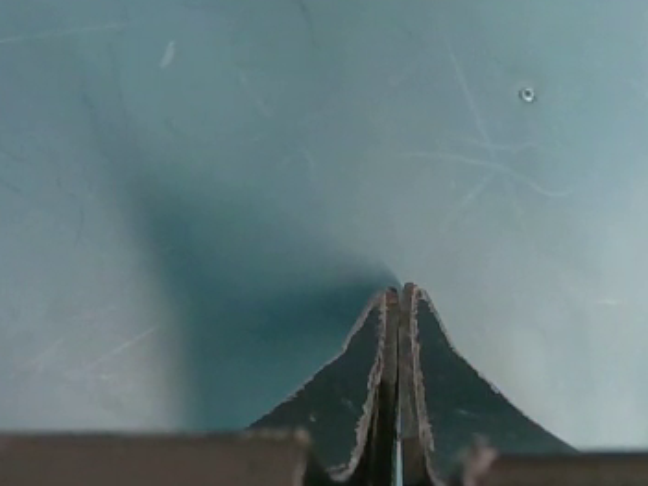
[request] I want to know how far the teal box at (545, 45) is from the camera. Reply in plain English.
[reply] Its depth is about 0.151 m.
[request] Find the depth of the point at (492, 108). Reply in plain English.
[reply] Estimated at 0.151 m.
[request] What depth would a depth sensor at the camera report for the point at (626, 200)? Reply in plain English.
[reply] It's 0.156 m away.
